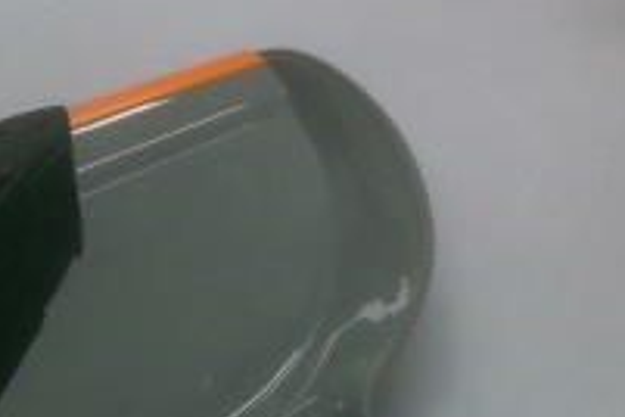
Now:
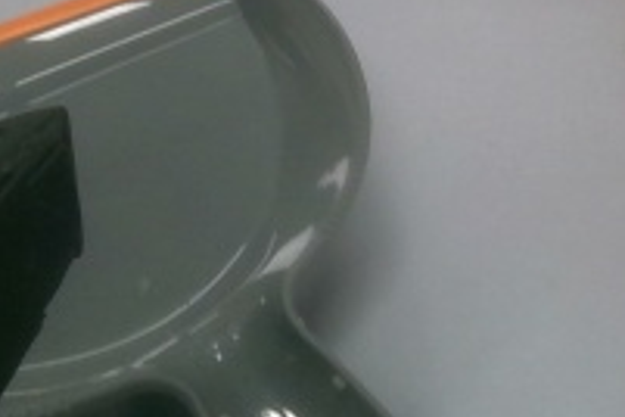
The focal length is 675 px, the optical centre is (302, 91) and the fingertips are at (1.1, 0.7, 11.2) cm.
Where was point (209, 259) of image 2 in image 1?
[270, 358]
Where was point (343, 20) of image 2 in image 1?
[392, 116]
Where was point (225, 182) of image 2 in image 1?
[281, 278]
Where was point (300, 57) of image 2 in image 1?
[354, 156]
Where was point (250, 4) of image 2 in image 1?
[301, 98]
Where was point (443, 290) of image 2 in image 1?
[504, 398]
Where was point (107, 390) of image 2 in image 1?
out of view
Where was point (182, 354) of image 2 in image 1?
out of view
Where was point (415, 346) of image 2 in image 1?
out of view
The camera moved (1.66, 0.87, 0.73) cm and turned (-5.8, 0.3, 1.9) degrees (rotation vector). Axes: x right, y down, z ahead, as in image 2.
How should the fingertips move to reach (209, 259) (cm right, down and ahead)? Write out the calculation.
Match in image 1: (270, 358)
Lens distortion: small
With the camera's turn undone = (270, 358) rotated by (5.8, -0.3, -1.9) degrees = (275, 283)
Parallax in x = 275 - 209 = 66 px
Pixels from centre = 275 - 302 = -27 px
Depth = (focal length * move right - pixels from centre * move ahead) / parallax = (675 * 1.66 - (-27) * 0.73) / 66 = (1120.5 - (-19.71)) / 66 = 1140.21 / 66 = 17.3 cm
Right of the camera = (x - centre x) * depth / focal length = (209 - 302) * 17.3 / 675 = -2.4 cm
Down from the camera = (y - centre y) * depth / focal length = (259 - 91) * 17.3 / 675 = 4.3 cm
Offset = (right, down, depth) - fingertips = (-2.4, 4.3, 17.3) - (1.1, 0.7, 11.2) = (-3.5, 3.6, 6.1) cm
Is that point where the fingertips would close? no
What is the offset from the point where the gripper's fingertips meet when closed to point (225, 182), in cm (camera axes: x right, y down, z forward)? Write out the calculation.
Match in image 1: (281, 278)
Lens distortion: small
With the camera's turn undone = (281, 278) rotated by (5.8, -0.3, -1.9) degrees = (283, 207)
Parallax in x = 283 - 225 = 58 px
Pixels from centre = 283 - 302 = -19 px
Depth = (focal length * move right - pixels from centre * move ahead) / parallax = (675 * 1.66 - (-19) * 0.73) / 58 = (1120.5 - (-13.87)) / 58 = 1134.37 / 58 = 19.6 cm
Right of the camera = (x - centre x) * depth / focal length = (225 - 302) * 19.6 / 675 = -2.2 cm
Down from the camera = (y - centre y) * depth / focal length = (182 - 91) * 19.6 / 675 = 2.6 cm
Offset = (right, down, depth) - fingertips = (-2.2, 2.6, 19.6) - (1.1, 0.7, 11.2) = (-3.3, 1.9, 8.4) cm
Is that point where the fingertips would close? no
